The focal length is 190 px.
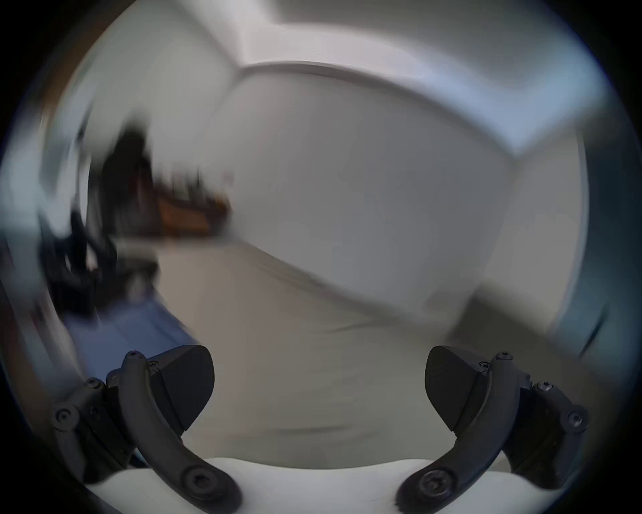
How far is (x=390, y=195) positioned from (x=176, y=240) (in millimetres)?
1645

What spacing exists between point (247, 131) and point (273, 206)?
2.989 ft

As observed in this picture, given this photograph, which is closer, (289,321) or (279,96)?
(289,321)

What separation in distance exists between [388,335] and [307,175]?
1.309 metres

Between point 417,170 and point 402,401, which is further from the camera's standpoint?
point 417,170

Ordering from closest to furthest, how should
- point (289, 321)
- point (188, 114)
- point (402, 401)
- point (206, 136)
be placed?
point (402, 401)
point (289, 321)
point (188, 114)
point (206, 136)

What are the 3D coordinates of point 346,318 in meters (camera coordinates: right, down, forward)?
(0.133, 0.317, 0.951)

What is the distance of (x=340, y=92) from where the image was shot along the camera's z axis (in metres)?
1.269

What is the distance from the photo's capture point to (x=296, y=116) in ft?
4.659

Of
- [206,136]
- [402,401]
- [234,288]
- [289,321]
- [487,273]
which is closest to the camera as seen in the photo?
[402,401]

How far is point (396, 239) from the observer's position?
4.369 ft

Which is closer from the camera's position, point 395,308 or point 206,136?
point 395,308

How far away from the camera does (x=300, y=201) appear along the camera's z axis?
152.4 cm

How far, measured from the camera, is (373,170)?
51.55 inches

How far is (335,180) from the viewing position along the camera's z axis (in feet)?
4.621

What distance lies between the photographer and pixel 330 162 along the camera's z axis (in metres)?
1.399

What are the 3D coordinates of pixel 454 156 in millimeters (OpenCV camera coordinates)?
(1028, -776, 1088)

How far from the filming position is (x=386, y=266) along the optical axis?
1.386 m

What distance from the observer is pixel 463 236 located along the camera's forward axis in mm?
1158

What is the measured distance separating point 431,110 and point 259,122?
1605 millimetres

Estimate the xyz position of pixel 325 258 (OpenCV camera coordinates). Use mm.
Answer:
(31, 6, 1533)

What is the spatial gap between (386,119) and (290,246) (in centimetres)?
134.1

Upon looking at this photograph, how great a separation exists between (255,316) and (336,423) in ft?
1.731
